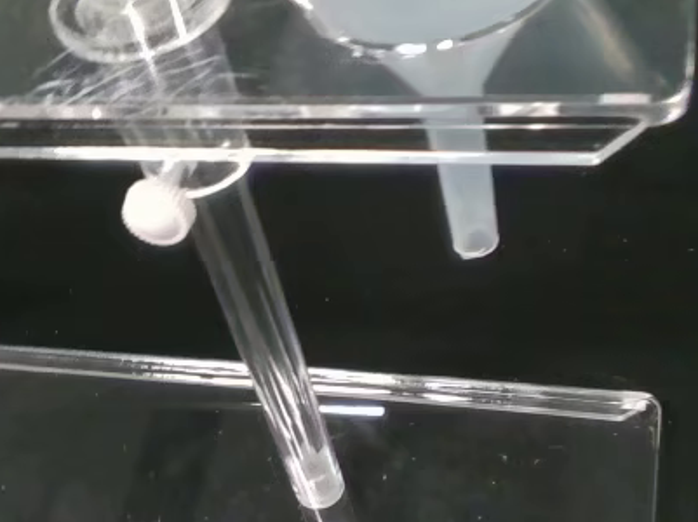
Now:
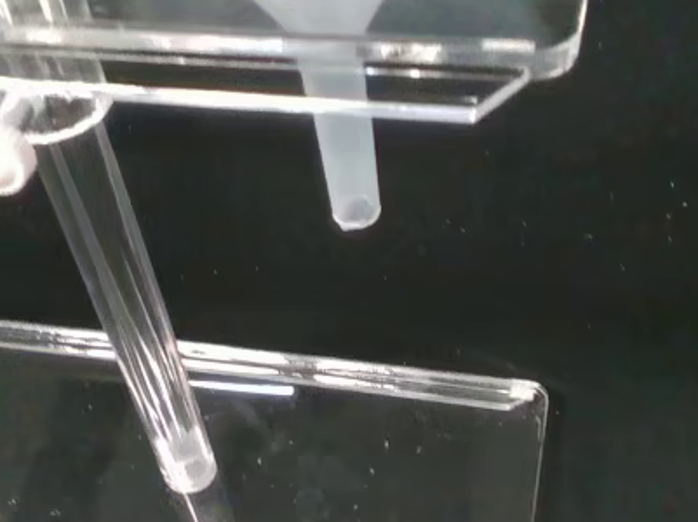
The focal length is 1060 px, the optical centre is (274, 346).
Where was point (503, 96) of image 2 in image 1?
[623, 141]
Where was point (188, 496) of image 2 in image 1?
[319, 512]
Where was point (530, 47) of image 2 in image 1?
[645, 99]
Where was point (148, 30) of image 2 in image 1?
[301, 102]
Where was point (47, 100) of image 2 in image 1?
[199, 163]
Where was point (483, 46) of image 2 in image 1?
[601, 100]
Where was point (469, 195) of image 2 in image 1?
[570, 215]
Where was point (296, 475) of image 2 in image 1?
[419, 490]
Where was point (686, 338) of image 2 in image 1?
out of view
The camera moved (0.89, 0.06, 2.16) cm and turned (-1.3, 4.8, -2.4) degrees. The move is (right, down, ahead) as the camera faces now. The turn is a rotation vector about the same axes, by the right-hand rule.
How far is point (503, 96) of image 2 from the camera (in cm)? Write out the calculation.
Same point in image 1: (623, 141)
Lens distortion: small
Corrected for the turn = (623, 141) rotated by (1.3, -4.8, 2.4) degrees = (537, 134)
Parallax in y = 134 - 96 = 38 px
Pixels from centre = 134 - 346 = -212 px
Depth = (focal length · move down - pixels from centre · move ahead) / parallax = (1060 · 0.06 - (-212) · 2.16) / 38 = (63.6 - (-457.92)) / 38 = 521.52 / 38 = 13.7 cm
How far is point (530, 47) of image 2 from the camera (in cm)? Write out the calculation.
Same point in image 1: (645, 99)
Lens distortion: small
Corrected for the turn = (645, 99) rotated by (1.3, -4.8, 2.4) degrees = (560, 94)
Parallax in y = 94 - 47 = 47 px
Pixels from centre = 94 - 346 = -252 px
Depth = (focal length · move down - pixels from centre · move ahead) / parallax = (1060 · 0.06 - (-252) · 2.16) / 47 = (63.6 - (-544.32)) / 47 = 607.92 / 47 = 12.9 cm
